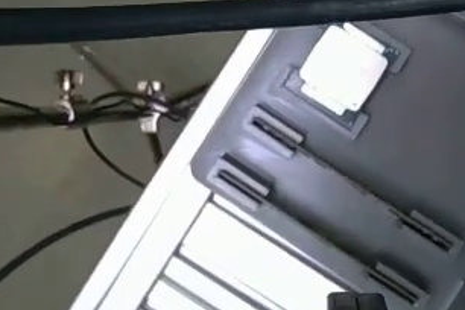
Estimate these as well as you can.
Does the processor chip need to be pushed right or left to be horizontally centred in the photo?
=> left
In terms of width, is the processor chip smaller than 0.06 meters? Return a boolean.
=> true
